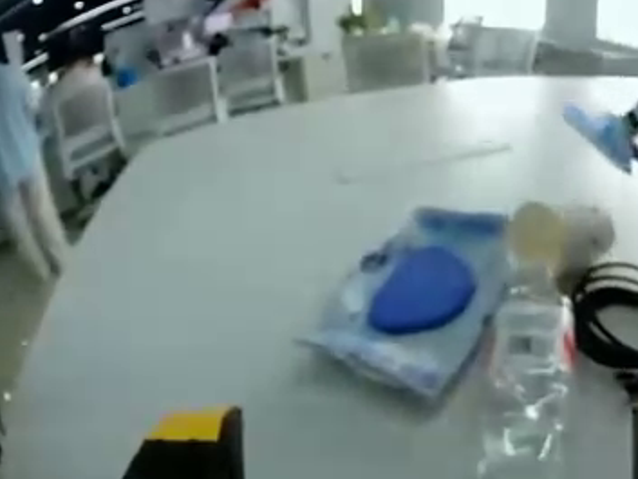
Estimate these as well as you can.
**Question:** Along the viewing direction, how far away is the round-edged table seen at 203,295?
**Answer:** It's about 14.5 inches away.

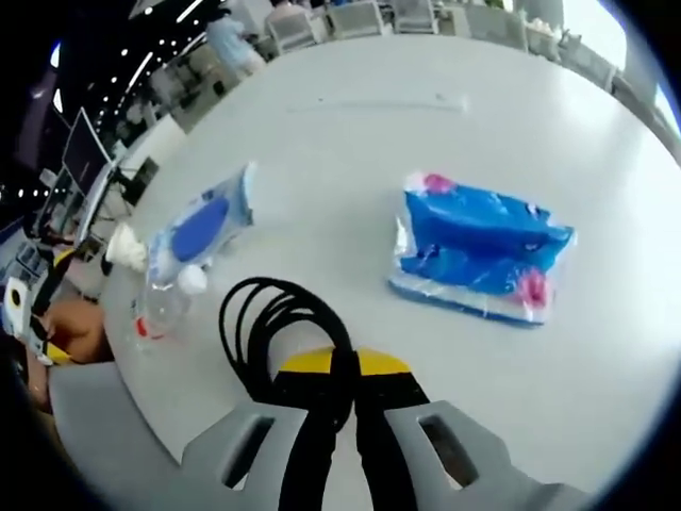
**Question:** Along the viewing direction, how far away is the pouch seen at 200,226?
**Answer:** It's about 9.7 inches away.

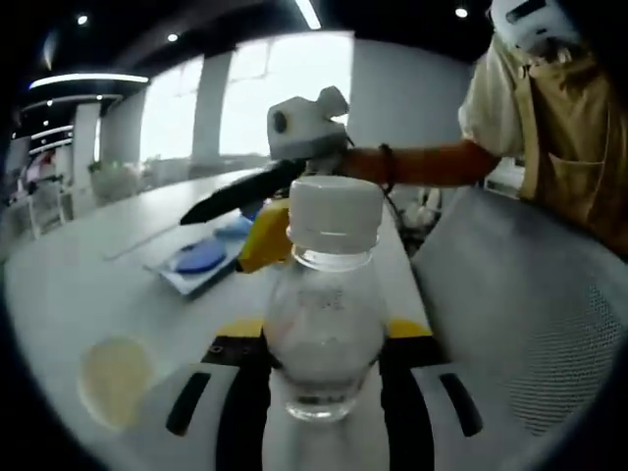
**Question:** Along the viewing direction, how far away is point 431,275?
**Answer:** It's about 12.1 inches away.

